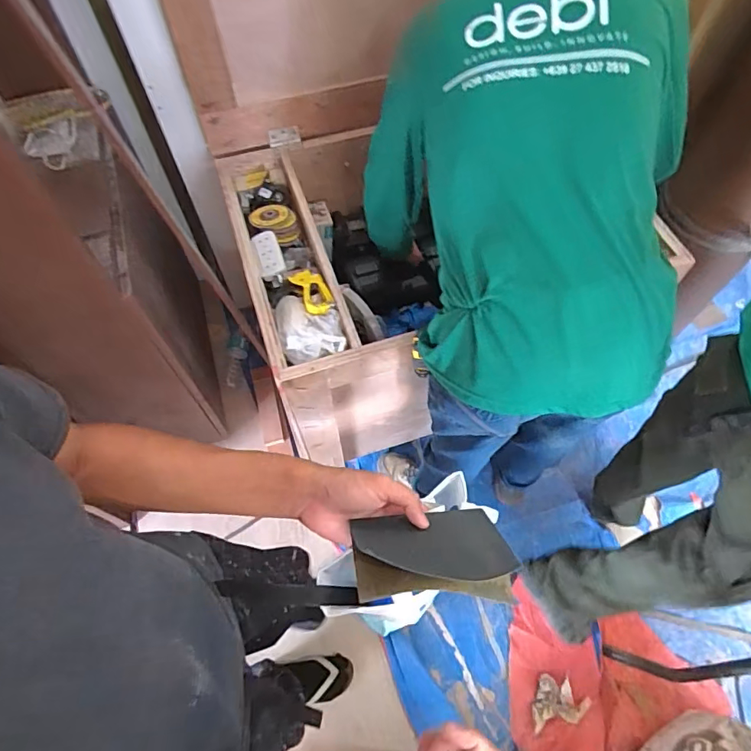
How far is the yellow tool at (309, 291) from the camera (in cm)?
104.5
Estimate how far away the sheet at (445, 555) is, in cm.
45.9
